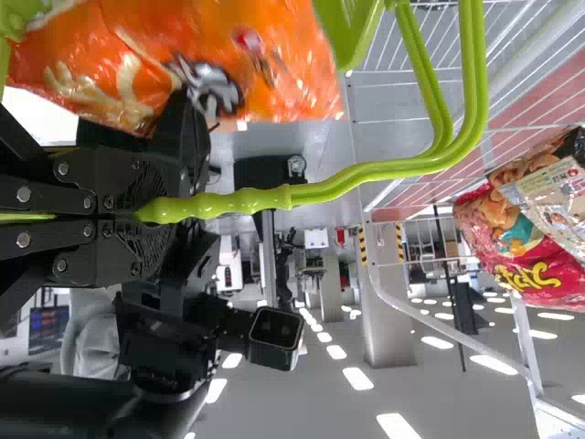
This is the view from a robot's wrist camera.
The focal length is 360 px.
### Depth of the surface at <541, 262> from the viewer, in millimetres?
Around 544mm.

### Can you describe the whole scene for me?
A black robotic gripper is clasping a lime green handle, with a shiny orange bag nearby and colourful snack bags by a white wire rack on the other side. Behind them is a large indoor space with a grey surface dotted with bright lights, a pillar with yellow and black striped markings, and other equipment. The view appears to be turned upside down.

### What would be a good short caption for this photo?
Robot gripper at work among snack bags

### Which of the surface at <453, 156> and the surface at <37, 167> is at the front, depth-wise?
The surface at <37, 167>.

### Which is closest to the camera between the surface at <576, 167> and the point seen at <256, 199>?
The point seen at <256, 199>.

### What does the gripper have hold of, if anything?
A bright green handle

